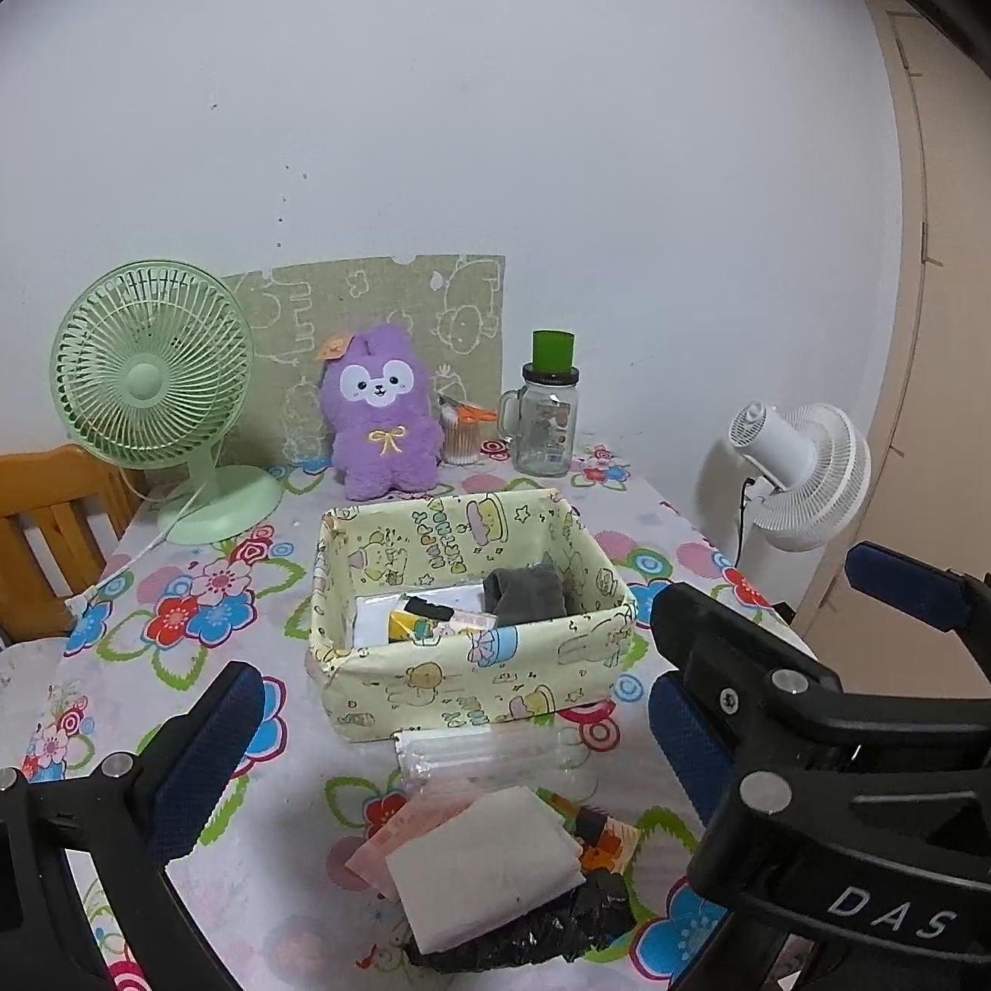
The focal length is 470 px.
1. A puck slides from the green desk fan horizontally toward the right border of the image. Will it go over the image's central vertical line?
yes
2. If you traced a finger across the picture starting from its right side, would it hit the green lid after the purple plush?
no
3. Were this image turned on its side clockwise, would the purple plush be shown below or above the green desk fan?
below
